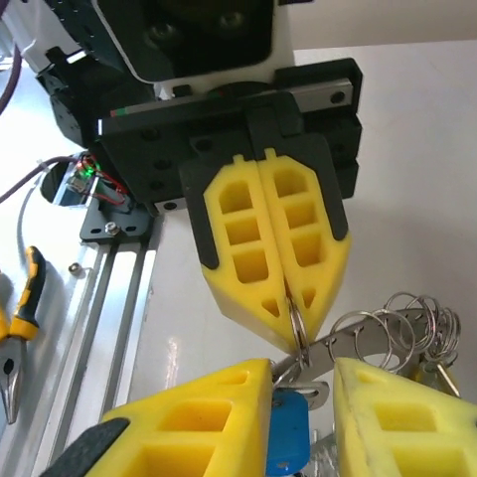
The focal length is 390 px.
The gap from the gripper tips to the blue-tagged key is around 4cm.
